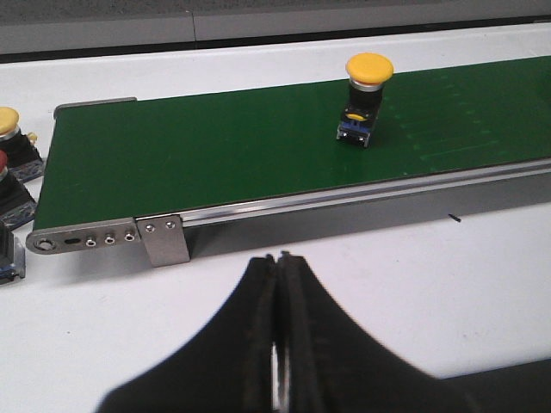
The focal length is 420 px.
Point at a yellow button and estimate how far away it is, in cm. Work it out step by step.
Location: (366, 68)
Edges: (346, 68), (393, 68)
Apparent size = 393 − 346 = 47 px
Actual size ≈ 3.6 cm
Distance from the camera = focal length × actual size ÷ apparent size = 420 × 3.6 ÷ 47 = 32.2 cm
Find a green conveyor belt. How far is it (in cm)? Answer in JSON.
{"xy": [125, 159], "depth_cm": 37.3}
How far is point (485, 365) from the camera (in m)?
0.331
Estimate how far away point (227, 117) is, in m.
0.414
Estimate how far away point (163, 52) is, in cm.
60.9
